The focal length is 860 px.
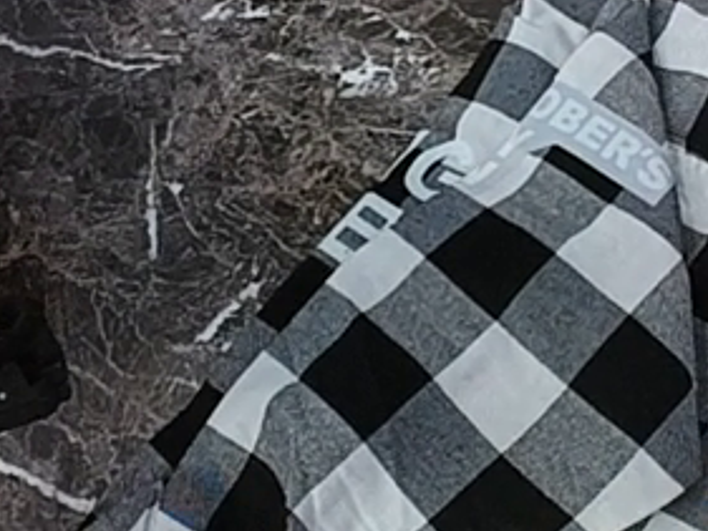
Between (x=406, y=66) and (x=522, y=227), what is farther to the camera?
(x=406, y=66)

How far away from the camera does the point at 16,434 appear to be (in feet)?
1.262

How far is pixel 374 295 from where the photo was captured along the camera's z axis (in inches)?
14.00

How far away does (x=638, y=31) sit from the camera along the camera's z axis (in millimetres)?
390

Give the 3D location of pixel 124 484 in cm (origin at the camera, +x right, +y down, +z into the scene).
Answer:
(-9.5, 9.1, 34.1)

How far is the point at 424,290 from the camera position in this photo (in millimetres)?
352

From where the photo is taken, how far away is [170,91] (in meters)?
0.471

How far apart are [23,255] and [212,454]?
6.93 inches

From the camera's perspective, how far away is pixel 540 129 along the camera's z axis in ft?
1.235

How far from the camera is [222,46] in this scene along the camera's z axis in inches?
18.90

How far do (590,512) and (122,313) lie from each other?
0.761 feet

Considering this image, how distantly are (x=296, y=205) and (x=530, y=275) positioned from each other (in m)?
0.124

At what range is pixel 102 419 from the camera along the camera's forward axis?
379 mm

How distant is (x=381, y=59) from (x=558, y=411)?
8.60 inches

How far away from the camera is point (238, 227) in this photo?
41.3 centimetres

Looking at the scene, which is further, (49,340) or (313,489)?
(313,489)

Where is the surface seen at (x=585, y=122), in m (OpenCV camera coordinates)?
(0.104, -0.064, 0.372)

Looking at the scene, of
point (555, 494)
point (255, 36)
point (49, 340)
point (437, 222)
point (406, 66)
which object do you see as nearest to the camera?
point (49, 340)

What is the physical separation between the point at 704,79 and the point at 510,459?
0.199m

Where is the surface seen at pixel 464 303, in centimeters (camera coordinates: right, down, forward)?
(4.4, 1.5, 34.6)

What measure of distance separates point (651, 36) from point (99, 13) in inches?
13.46

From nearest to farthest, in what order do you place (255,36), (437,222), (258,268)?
(437,222), (258,268), (255,36)

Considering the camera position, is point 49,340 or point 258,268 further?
point 258,268
